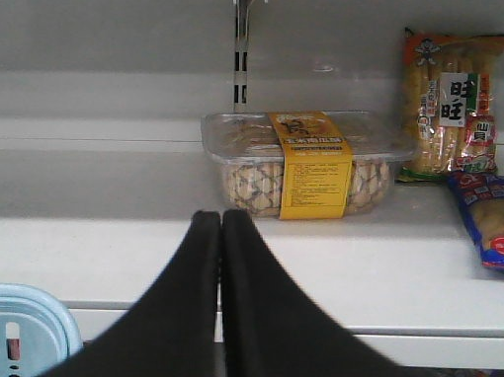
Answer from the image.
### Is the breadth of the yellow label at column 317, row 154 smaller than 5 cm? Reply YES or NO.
NO

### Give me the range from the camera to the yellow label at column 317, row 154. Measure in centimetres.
roughly 51.5 cm

